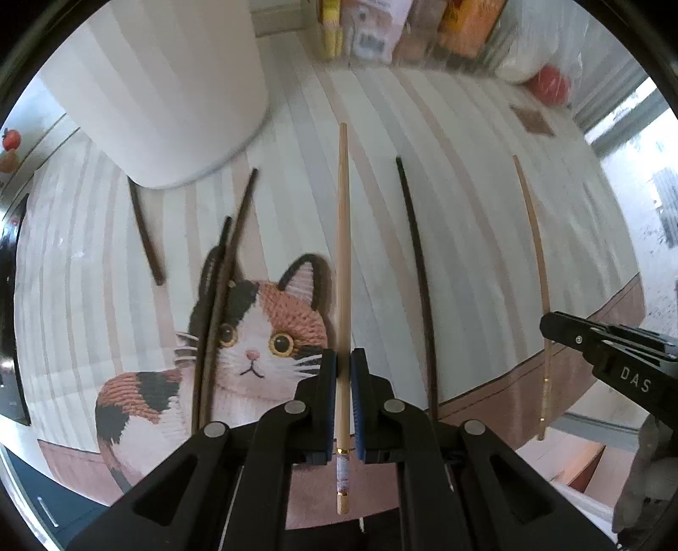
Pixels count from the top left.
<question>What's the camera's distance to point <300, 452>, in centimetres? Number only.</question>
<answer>6.1</answer>
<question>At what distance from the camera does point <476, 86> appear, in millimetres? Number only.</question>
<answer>287</answer>
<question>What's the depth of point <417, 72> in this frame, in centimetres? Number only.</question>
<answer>28.7</answer>
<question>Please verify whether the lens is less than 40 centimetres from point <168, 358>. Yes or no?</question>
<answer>Yes</answer>
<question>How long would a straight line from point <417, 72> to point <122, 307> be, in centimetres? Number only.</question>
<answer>52.0</answer>
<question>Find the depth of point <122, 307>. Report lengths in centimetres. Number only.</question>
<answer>22.0</answer>
